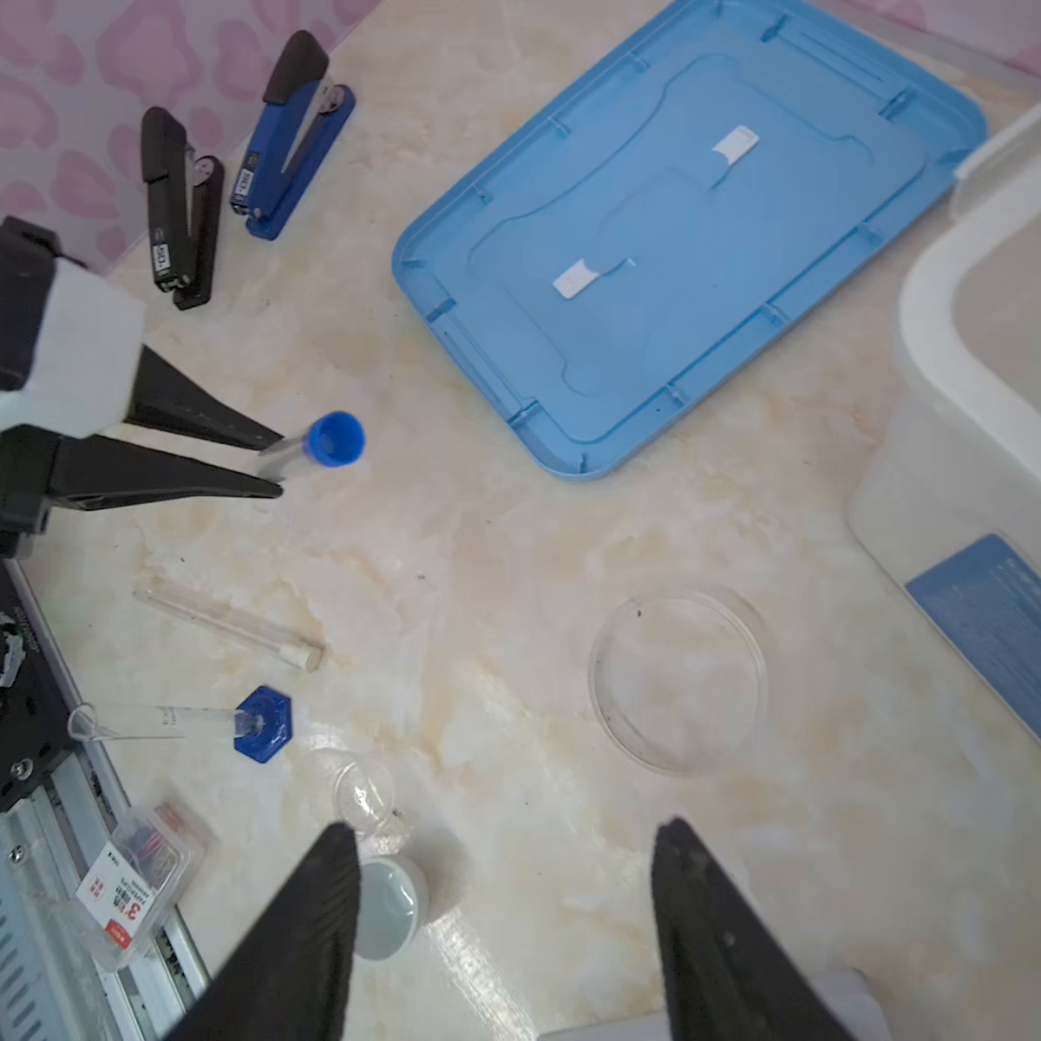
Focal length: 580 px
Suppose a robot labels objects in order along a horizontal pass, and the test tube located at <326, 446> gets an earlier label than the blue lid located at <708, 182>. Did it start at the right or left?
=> left
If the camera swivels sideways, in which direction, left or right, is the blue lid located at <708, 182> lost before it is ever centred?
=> left
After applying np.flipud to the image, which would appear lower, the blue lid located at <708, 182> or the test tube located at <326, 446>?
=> the blue lid
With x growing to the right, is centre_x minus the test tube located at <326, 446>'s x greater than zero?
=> yes
